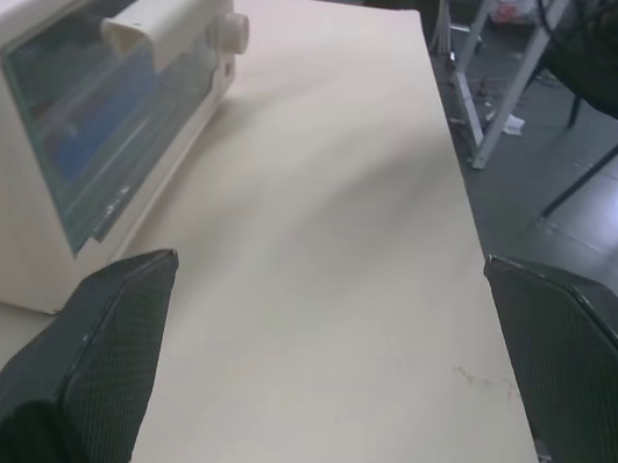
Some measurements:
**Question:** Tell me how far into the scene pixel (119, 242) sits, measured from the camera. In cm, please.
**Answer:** 28 cm, roughly.

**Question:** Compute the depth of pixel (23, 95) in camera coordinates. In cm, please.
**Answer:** 18 cm or so.

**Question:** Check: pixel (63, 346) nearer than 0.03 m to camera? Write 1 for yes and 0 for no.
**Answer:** 0

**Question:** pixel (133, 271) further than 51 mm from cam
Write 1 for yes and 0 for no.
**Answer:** 1

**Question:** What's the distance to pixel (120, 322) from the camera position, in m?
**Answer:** 0.07 m, roughly.

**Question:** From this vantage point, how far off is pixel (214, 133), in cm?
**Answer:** It's 44 cm away.

